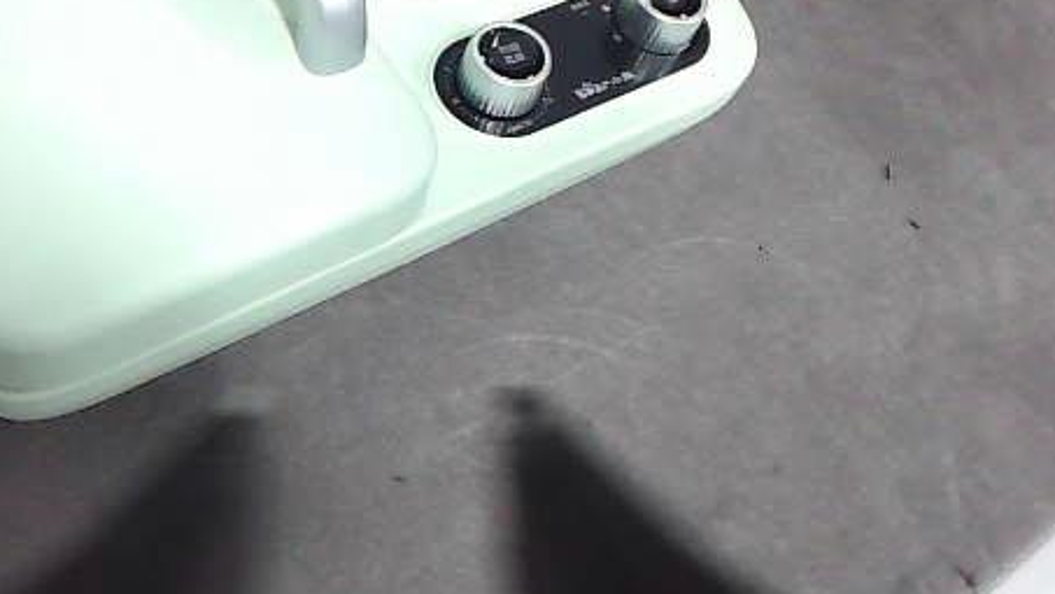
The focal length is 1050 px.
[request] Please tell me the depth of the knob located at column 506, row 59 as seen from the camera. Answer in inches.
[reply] 15.9 in.
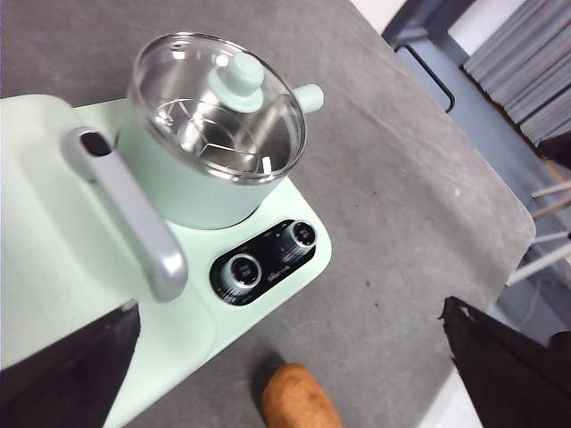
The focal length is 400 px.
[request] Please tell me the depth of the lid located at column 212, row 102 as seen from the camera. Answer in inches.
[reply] 13.9 in.
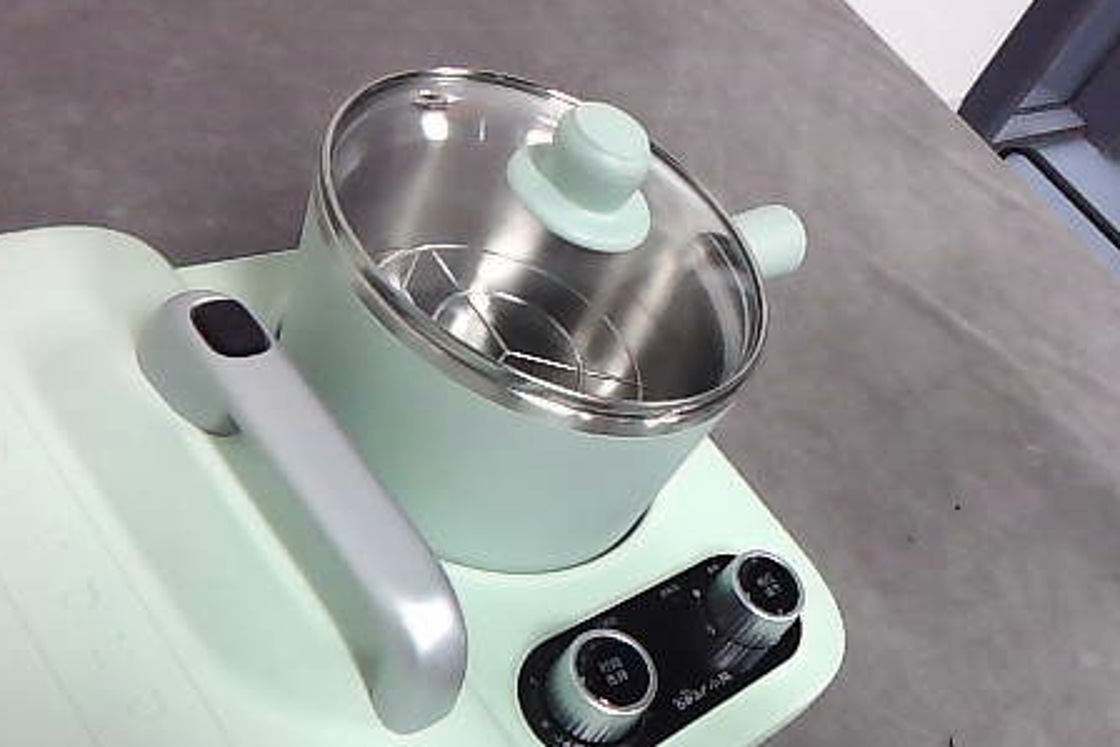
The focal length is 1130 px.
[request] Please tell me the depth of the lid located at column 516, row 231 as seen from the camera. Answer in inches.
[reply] 14.9 in.
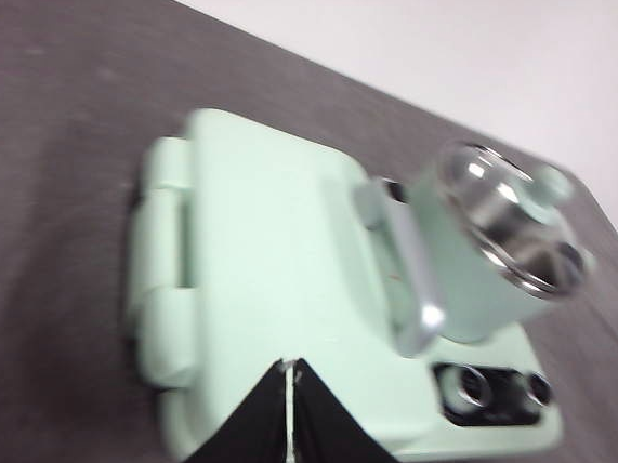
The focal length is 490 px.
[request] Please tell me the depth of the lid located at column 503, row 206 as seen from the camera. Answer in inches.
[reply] 15.7 in.
